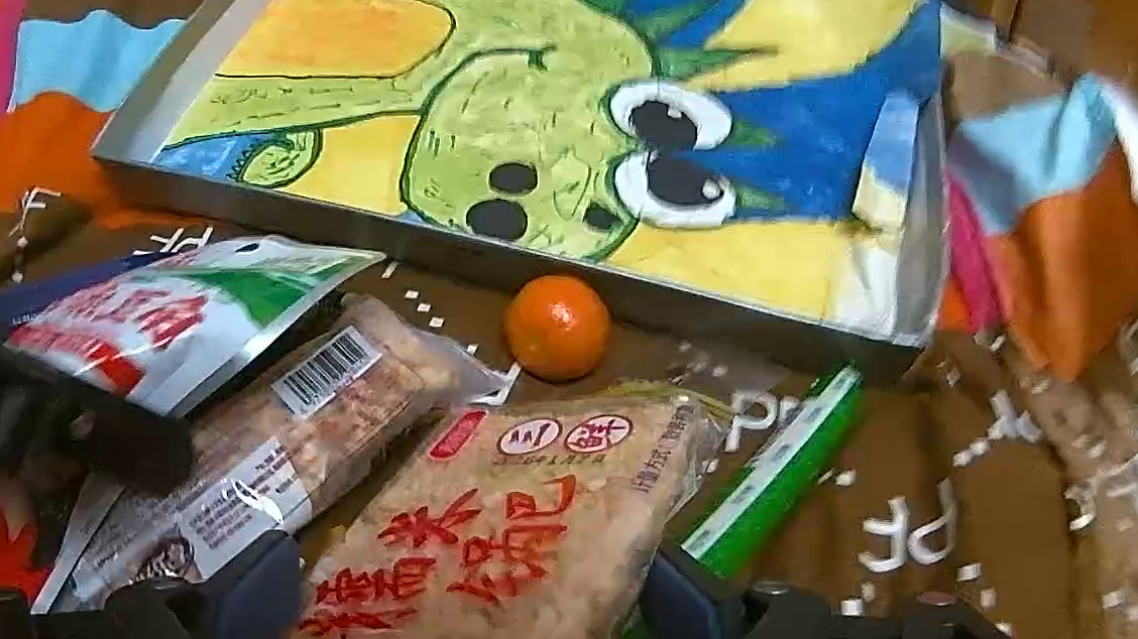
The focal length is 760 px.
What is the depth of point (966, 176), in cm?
26.9
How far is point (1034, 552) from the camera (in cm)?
14.9
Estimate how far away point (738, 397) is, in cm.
23.3
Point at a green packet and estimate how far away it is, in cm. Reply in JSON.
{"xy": [775, 474], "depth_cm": 19.7}
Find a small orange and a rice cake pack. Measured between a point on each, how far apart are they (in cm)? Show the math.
Small orange: at (558, 328), depth: about 23.7 cm
Rice cake pack: at (502, 544), depth: about 13.3 cm
Gap in the image plane: about 5.0 cm
Depth gap = 23.7 - 13.3 = 10.4 cm
Total distance = sqrt(gap in the image plane^2 + depth gap^2) = sqrt(5.0^2 + 10.4^2) = 11.5 cm
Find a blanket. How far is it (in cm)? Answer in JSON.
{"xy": [997, 514], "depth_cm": 16.0}
